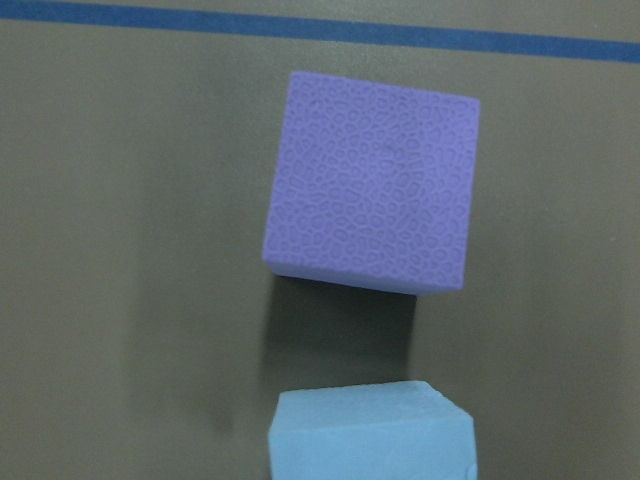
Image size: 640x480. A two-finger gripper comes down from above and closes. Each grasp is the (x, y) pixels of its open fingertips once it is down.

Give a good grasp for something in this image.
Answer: [[250, 180], [474, 214]]

